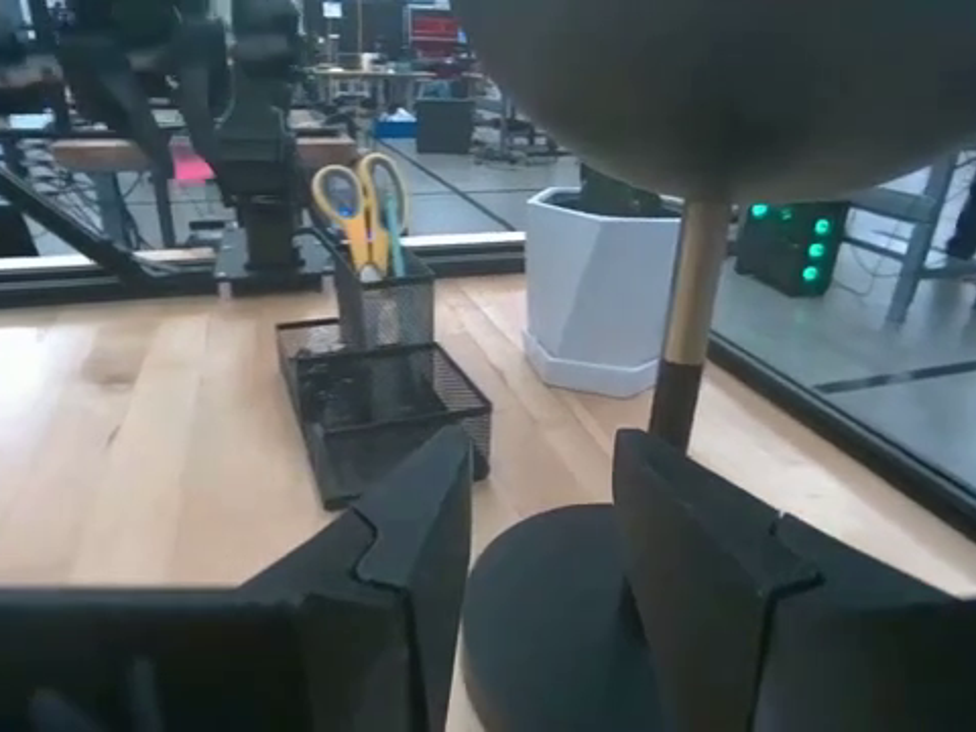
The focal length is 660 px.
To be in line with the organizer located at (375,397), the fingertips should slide 8 centimetres to the left.
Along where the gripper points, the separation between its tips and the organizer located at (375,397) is 31 centimetres.
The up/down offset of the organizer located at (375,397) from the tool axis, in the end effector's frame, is 12 centimetres down.
